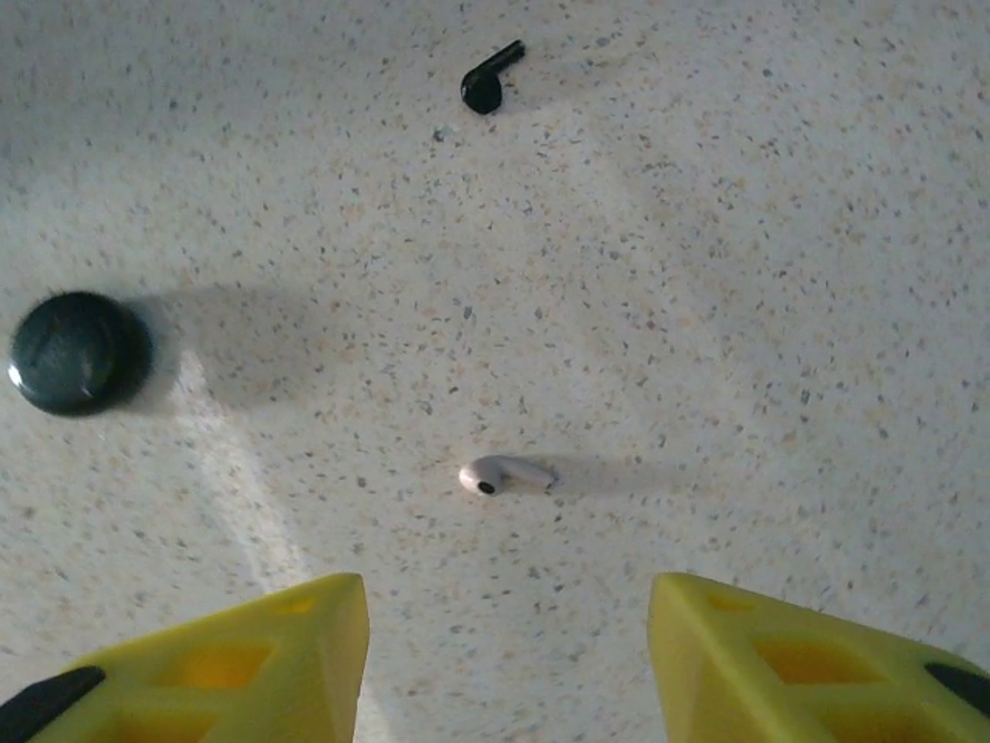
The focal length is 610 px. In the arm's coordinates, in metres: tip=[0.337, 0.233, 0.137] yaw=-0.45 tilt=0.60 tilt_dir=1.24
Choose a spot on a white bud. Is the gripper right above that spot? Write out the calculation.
White bud: at (509, 475)
Spot straight below the gripper: (534, 520)
Error right in the picture ≈ -0.009 m
Error up in the picture ≈ 0.016 m
Picture right, in the arm's axes = (cos(yaw), sin(yaw)) = (cos(-0.45), sin(-0.45)) = (0.900, -0.435)
Picture up, in the arm's axes = (-sin(yaw), cos(yaw)) = (0.435, 0.900)
Move = error right × picture right + error up × picture up = -0.009 × (0.900, -0.435) + 0.016 × (0.435, 0.900) = (-0.001, 0.018) m
Goal = tip + move = (0.337, 0.233) + (-0.001, 0.018) = (0.336, 0.251) m
Distance to move = √((-0.001)² + 0.018²) = 0.018 m
Lined up (within 0.02 m)? 0.018 < 0.02, so yes
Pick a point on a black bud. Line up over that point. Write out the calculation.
Black bud: at (491, 79)
Spot straight below the gripper: (534, 520)
Error right in the picture ≈ -0.013 m
Error up in the picture ≈ 0.164 m
Picture right, in the arm's axes = (cos(yaw), sin(yaw)) = (cos(-0.45), sin(-0.45)) = (0.900, -0.435)
Picture up, in the arm's axes = (-sin(yaw), cos(yaw)) = (0.435, 0.900)
Move = error right × picture right + error up × picture up = -0.013 × (0.900, -0.435) + 0.164 × (0.435, 0.900) = (0.060, 0.153) m
Goal = tip + move = (0.337, 0.233) + (0.060, 0.153) = (0.397, 0.386) m
Distance to move = √(0.060² + 0.153²) = 0.164 m
Lined up to begin with (within 0.02 m)? 0.164 ≥ 0.02, so no
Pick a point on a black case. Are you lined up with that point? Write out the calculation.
Black case: at (71, 353)
Spot straight below the gripper: (534, 520)
Error right in the picture ≈ -0.170 m
Error up in the picture ≈ 0.062 m
Picture right, in the arm's axes = (cos(yaw), sin(yaw)) = (cos(-0.45), sin(-0.45)) = (0.900, -0.435)
Picture up, in the arm's axes = (-sin(yaw), cos(yaw)) = (0.435, 0.900)
Move = error right × picture right + error up × picture up = -0.170 × (0.900, -0.435) + 0.062 × (0.435, 0.900) = (-0.126, 0.130) m
Goal = tip + move = (0.337, 0.233) + (-0.126, 0.130) = (0.211, 0.363) m
Distance to move = √((-0.126)² + 0.130²) = 0.181 m
Lined up (within 0.02 m)? 0.181 ≥ 0.02, so no
